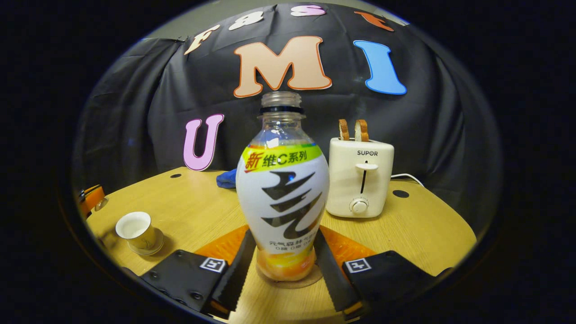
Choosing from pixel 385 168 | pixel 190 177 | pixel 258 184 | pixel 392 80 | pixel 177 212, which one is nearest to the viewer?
pixel 258 184

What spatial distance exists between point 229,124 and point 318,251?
2.177 ft

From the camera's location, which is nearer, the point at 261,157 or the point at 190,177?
the point at 261,157

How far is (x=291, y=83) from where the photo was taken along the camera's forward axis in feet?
1.498

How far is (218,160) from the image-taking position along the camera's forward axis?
0.684m

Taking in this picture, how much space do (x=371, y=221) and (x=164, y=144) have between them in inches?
44.13

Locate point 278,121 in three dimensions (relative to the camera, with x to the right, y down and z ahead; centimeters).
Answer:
(-0.6, -3.1, 8.6)

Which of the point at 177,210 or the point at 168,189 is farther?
the point at 168,189

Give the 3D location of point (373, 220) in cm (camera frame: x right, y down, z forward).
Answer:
(18.9, 13.7, 25.8)

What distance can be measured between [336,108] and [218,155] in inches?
23.46

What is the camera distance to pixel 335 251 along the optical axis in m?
0.089

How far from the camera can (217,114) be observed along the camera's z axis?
61.4 centimetres

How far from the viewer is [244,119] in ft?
1.915

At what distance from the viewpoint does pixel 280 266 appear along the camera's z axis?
0.104 metres

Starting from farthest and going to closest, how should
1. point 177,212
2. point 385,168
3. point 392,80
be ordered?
1. point 392,80
2. point 177,212
3. point 385,168

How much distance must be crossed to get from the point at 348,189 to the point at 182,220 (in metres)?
0.382

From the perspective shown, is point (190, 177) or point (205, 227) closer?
point (205, 227)

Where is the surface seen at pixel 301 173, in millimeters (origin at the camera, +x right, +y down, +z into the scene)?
(7, 4, 74)

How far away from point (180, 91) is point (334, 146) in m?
0.989

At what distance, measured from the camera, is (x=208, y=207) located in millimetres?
327

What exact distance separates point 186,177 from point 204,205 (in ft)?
1.120

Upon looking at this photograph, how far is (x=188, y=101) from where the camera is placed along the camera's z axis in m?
0.631

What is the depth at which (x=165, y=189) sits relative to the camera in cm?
40.6
